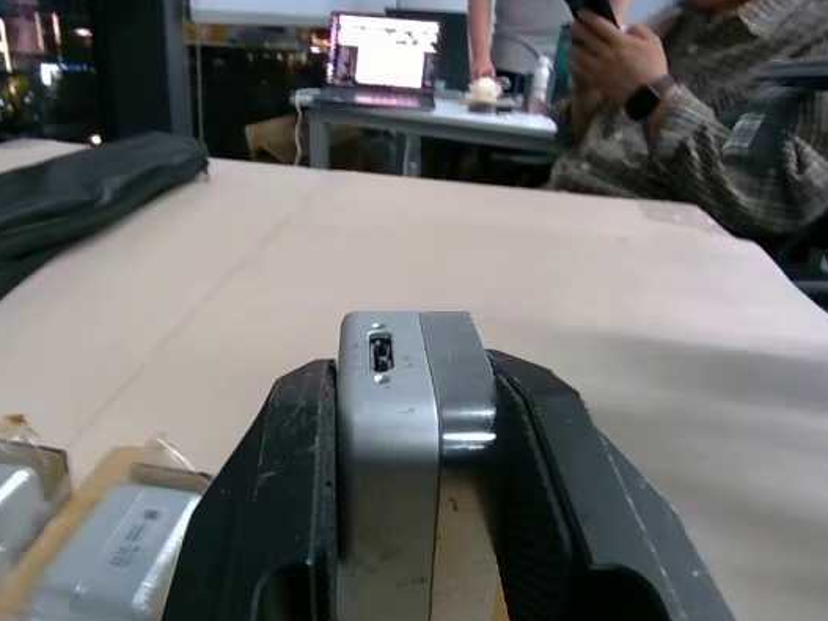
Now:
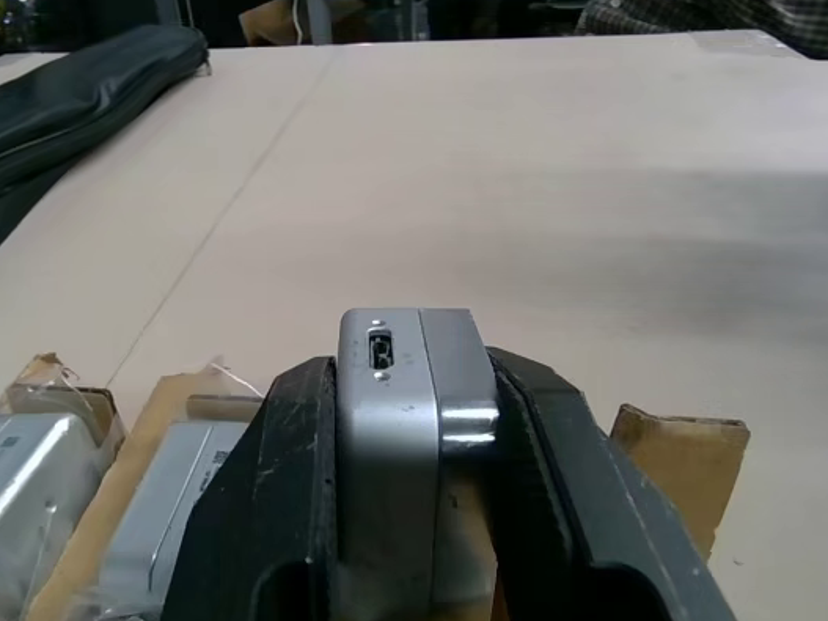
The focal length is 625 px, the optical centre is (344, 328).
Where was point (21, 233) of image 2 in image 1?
[7, 304]
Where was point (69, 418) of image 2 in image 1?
[28, 471]
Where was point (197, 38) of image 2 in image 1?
[200, 149]
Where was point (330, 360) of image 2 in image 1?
on the gripper
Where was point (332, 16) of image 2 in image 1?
[331, 139]
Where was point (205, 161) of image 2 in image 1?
[187, 260]
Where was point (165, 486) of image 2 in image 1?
[99, 535]
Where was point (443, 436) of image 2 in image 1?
moved
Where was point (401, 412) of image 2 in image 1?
moved
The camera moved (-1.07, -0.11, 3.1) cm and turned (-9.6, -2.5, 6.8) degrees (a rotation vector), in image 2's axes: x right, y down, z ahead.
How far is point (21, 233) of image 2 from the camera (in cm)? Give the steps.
In image 1: (7, 304)
Lens distortion: small
Corrected for the turn = (7, 304) rotated by (9.6, 2.5, -6.8) degrees = (30, 238)
Parallax in x = 30 - 21 = 9 px, too small to triangulate
Estimated depth ≈ 32.0 cm
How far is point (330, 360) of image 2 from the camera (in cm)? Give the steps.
In image 1: it moves with the camera, so can't triangulate
Estimated depth ≈ 9.2 cm
